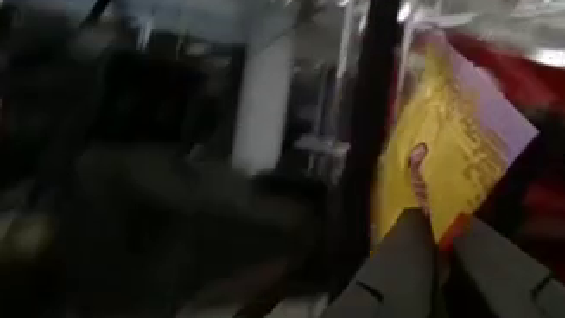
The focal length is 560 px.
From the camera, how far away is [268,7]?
4.606 metres

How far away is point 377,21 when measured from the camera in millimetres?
632

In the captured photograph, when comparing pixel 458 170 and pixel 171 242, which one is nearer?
pixel 458 170

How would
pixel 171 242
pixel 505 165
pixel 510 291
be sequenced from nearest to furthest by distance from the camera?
pixel 510 291 → pixel 505 165 → pixel 171 242

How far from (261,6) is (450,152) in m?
4.675

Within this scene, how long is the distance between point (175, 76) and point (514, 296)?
0.695 feet

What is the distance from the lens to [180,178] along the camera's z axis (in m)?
0.210

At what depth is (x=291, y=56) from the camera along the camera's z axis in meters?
4.607

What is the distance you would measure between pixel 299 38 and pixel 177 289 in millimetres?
4525

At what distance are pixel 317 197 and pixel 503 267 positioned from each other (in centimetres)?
20.3

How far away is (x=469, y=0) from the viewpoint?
161.70 inches

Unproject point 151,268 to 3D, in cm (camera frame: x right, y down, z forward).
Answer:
(-4.2, 3.6, 19.5)

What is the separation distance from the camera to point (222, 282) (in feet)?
0.630

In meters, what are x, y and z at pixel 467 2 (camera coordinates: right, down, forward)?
(1.421, -1.207, 4.113)

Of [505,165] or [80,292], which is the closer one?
[505,165]

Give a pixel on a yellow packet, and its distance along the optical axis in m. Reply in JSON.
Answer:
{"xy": [443, 151], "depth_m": 0.101}

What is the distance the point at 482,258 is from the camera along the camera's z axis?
0.258 ft

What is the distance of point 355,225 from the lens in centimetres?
66.9
